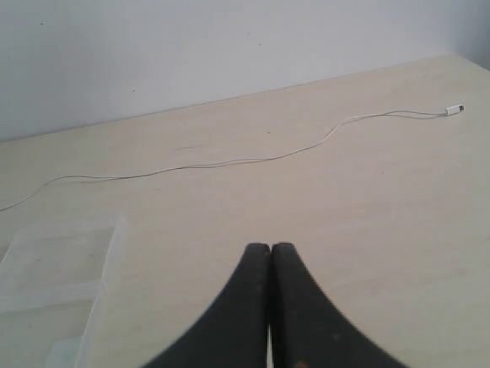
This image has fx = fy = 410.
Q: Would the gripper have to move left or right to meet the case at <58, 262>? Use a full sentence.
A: The side of the gripper that the case at <58, 262> is on is the left.
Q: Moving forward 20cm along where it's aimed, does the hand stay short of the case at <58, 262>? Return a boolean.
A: true
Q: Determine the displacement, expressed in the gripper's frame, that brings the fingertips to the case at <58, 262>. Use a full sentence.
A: Measured from the fingertips in the gripper's frame, the case at <58, 262> lies 20.3cm left, 16.3cm down and 24.9cm forward.
